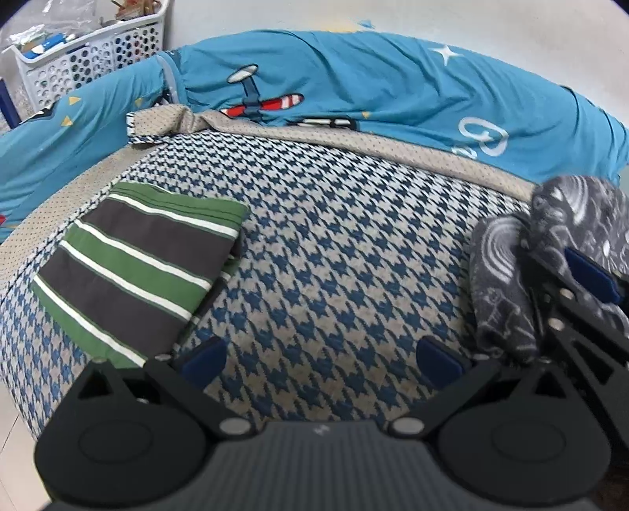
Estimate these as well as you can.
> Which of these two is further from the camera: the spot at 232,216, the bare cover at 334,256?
the bare cover at 334,256
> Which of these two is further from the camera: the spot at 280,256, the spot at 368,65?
the spot at 368,65
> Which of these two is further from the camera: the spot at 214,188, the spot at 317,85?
the spot at 317,85
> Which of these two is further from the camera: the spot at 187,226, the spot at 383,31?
the spot at 383,31
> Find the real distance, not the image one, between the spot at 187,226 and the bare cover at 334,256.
approx. 0.136 m
